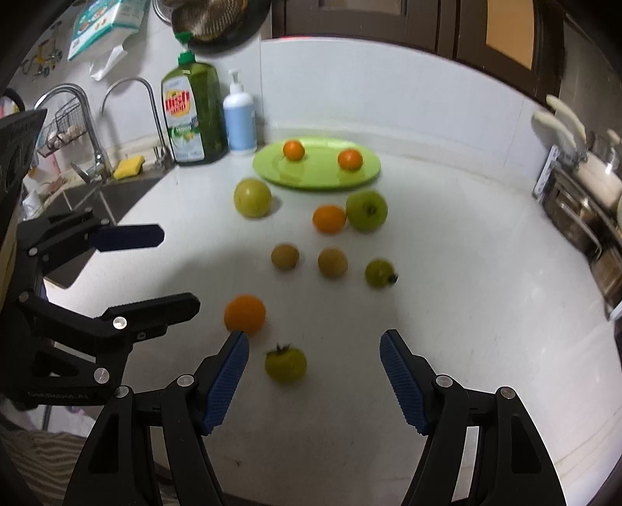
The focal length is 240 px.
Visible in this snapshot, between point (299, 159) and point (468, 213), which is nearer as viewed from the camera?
point (468, 213)

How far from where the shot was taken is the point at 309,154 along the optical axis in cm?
42.7

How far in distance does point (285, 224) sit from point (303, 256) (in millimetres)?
60

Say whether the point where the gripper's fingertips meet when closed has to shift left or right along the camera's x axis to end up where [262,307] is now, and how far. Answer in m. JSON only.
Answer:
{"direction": "left", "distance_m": 0.042}

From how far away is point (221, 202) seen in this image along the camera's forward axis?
32.6cm

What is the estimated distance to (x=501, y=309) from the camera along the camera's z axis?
209mm

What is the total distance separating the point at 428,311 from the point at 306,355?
0.12 meters

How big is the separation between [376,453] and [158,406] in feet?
0.48

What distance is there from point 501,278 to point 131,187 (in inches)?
30.98

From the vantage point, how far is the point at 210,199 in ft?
1.09

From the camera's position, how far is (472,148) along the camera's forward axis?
1.370 ft

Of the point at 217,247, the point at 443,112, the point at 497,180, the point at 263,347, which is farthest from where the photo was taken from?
the point at 497,180

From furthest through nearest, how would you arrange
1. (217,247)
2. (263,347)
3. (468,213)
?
(468,213), (217,247), (263,347)

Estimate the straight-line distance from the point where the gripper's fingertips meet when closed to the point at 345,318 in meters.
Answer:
0.08

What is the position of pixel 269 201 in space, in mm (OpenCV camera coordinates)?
(-56, -83, 288)

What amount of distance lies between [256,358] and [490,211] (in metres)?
0.44

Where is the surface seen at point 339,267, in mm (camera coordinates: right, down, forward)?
(24, 0, 224)

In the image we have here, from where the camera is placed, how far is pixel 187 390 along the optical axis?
0.07 m

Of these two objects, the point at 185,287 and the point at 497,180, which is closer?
the point at 185,287

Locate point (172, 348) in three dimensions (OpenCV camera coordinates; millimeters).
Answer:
(-127, 72, 178)

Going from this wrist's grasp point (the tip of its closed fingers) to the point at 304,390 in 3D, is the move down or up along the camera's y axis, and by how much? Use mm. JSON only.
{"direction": "down", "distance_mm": 55}

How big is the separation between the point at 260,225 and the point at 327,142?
0.911ft

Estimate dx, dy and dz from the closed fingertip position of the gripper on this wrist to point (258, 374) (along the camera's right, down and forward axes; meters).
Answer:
(-0.044, 0.046, 0.041)

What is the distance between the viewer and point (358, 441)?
136mm

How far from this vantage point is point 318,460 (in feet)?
0.42

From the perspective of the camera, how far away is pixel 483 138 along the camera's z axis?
391 mm

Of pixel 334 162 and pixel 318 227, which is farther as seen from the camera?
pixel 334 162
